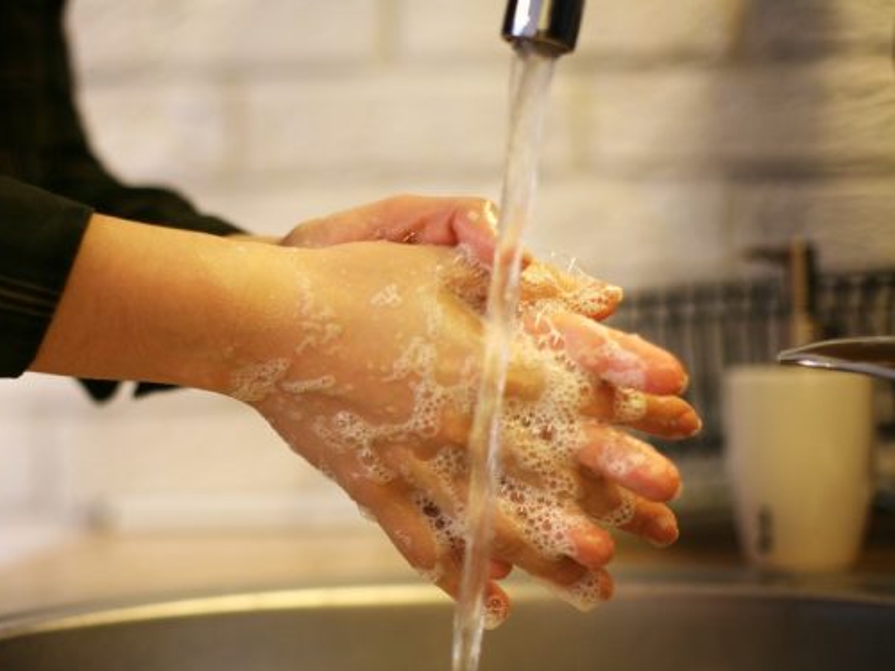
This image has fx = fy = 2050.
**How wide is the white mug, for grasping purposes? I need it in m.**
About 0.074 meters.

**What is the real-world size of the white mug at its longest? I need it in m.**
About 0.105 meters.

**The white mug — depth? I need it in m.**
About 1.051 meters.

